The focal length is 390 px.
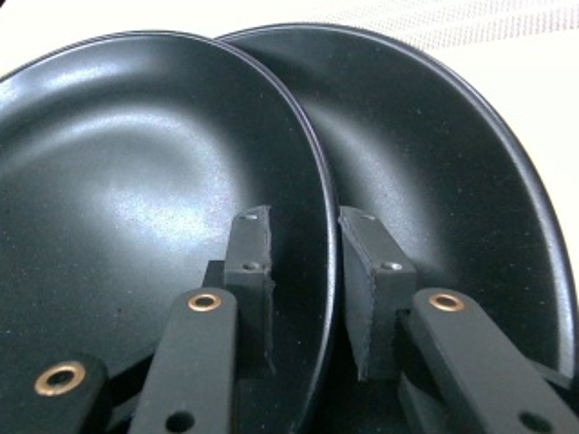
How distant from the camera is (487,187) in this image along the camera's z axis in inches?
4.43

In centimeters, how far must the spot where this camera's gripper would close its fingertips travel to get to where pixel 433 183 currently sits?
4.3

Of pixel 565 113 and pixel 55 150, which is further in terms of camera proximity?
pixel 55 150

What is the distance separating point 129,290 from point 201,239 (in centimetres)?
3.2

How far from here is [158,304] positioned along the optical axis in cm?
12.7

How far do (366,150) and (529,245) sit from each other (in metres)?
0.052

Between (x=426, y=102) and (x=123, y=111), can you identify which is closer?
(x=426, y=102)

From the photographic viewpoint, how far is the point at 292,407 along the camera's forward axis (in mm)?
82

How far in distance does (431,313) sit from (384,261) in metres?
0.013

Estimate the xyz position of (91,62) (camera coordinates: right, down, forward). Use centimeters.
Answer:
(-8.9, -7.0, 17.2)

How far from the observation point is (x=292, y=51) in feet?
0.484

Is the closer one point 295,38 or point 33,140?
point 295,38

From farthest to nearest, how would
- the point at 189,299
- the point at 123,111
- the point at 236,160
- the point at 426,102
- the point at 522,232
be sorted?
the point at 123,111, the point at 236,160, the point at 426,102, the point at 522,232, the point at 189,299

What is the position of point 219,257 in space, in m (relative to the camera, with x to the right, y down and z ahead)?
(-0.023, 0.013, 0.128)

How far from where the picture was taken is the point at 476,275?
0.094 metres

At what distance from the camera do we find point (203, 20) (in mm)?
255

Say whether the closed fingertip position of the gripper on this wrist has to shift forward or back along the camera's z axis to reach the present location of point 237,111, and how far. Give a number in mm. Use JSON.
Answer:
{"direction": "forward", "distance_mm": 30}

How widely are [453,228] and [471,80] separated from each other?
0.079 metres

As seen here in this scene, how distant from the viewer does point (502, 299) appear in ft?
0.291

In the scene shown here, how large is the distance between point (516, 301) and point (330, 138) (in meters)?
0.074

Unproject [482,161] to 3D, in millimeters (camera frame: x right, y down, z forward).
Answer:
(53, -15, 112)

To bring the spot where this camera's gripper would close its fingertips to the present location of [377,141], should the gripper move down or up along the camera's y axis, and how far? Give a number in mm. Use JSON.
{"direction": "up", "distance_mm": 31}

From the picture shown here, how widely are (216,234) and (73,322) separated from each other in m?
0.061

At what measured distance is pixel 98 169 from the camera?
0.171 m

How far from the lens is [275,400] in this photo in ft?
0.281

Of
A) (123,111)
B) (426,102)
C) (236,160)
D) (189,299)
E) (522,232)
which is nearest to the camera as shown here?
(189,299)

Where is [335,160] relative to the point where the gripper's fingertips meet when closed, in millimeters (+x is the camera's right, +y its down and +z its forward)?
(12, -25, 17)
